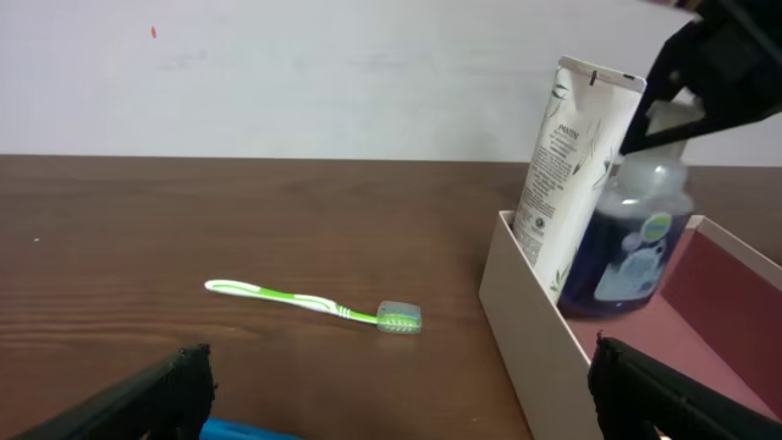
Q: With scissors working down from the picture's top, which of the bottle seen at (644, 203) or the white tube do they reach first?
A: the white tube
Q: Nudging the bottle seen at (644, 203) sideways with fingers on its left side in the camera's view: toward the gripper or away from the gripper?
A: away from the gripper
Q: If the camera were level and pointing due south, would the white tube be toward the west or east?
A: west
